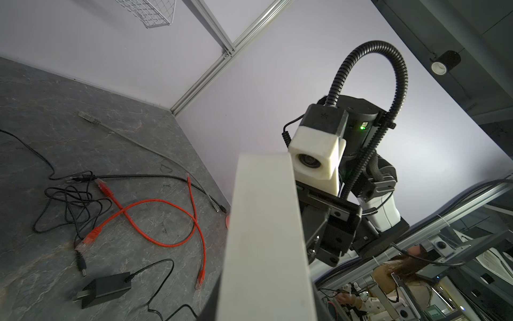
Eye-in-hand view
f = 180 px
Before I do anything, I need to know how wide the black adapter at pixel (105, 289) is. (in cm) approx. 3.7 centimetres
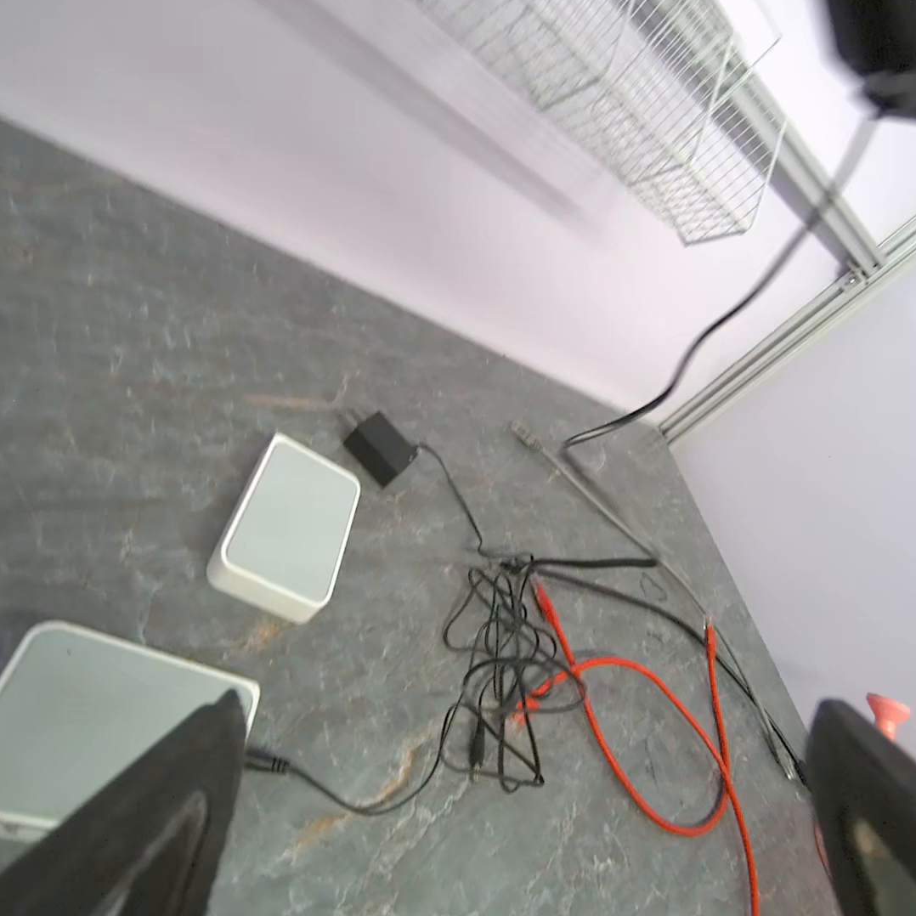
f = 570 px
Before I do anything, I need to know how wide the smaller white box at pixel (278, 556) is. (in cm) approx. 7.0 centimetres
